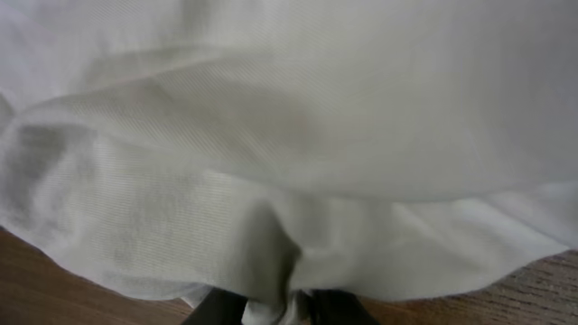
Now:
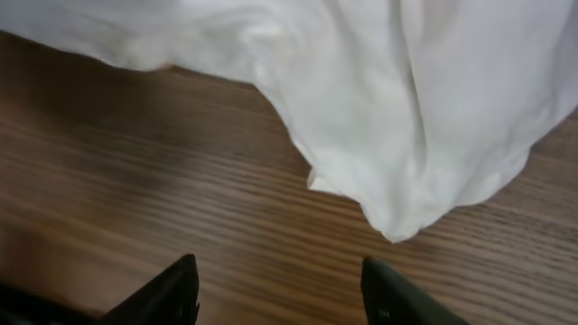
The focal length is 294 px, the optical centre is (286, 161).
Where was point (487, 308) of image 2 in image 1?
out of view
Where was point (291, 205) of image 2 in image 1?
out of view
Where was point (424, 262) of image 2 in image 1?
out of view
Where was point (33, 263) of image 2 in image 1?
out of view
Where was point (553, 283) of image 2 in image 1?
out of view
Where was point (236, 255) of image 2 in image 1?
out of view
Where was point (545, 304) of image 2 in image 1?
out of view
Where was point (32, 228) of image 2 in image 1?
out of view
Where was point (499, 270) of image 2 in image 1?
out of view
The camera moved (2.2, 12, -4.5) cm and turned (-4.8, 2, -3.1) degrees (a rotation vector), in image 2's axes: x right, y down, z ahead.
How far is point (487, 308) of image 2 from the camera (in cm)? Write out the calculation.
In image 1: out of view, so can't triangulate
Estimated depth: about 18.2 cm
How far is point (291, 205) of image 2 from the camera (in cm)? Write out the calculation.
In image 1: out of view, so can't triangulate
Estimated depth: about 19.1 cm
